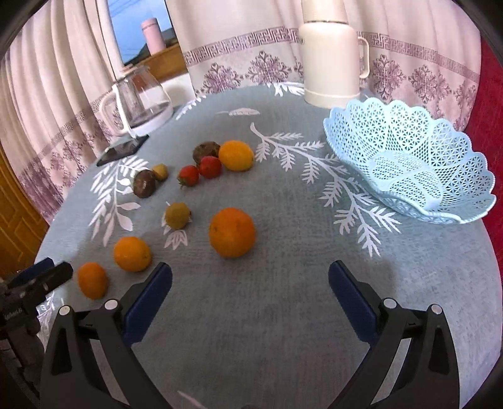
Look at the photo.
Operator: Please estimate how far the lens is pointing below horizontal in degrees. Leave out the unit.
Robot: 46
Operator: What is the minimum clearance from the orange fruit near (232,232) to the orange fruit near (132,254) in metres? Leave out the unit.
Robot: 0.067
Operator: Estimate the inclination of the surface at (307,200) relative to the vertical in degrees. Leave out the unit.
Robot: 90
